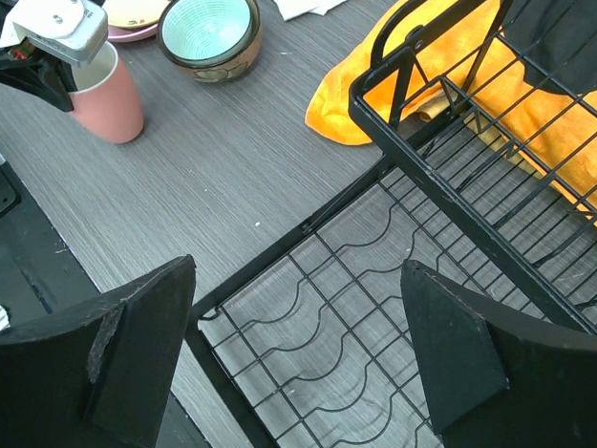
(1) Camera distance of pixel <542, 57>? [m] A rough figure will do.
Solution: Approximately 0.31 m
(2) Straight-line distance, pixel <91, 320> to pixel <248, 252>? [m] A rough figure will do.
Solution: Approximately 0.35 m
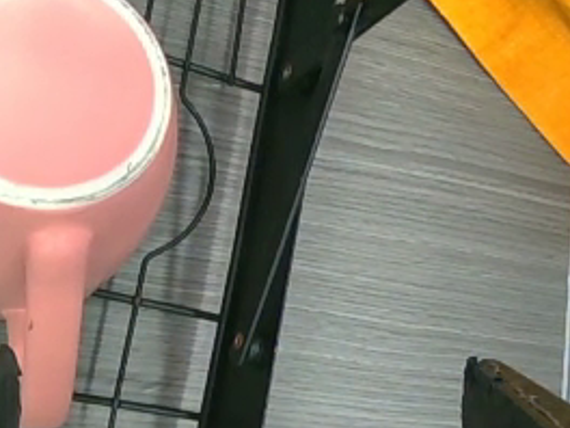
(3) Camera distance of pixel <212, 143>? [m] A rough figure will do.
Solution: Approximately 0.33 m
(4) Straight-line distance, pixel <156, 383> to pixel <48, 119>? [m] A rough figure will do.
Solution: Approximately 0.15 m
